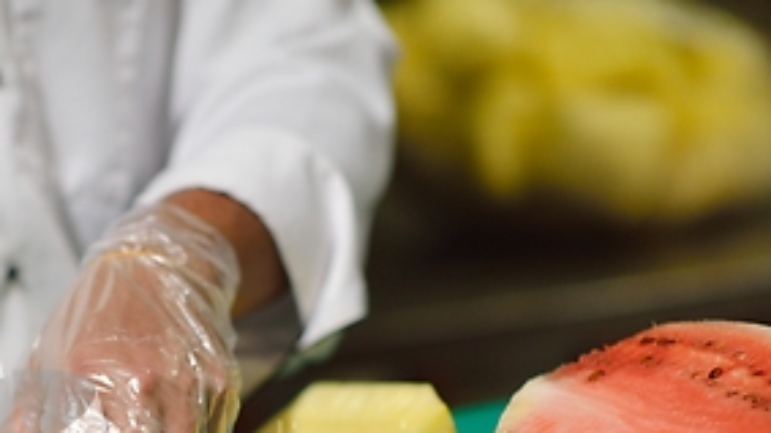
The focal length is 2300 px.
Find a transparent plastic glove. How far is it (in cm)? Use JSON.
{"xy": [132, 388], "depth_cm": 113.8}
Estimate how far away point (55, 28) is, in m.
1.335
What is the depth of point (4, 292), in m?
1.351
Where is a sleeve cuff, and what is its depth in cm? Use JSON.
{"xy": [287, 216], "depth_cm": 133.7}
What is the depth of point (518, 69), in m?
1.798
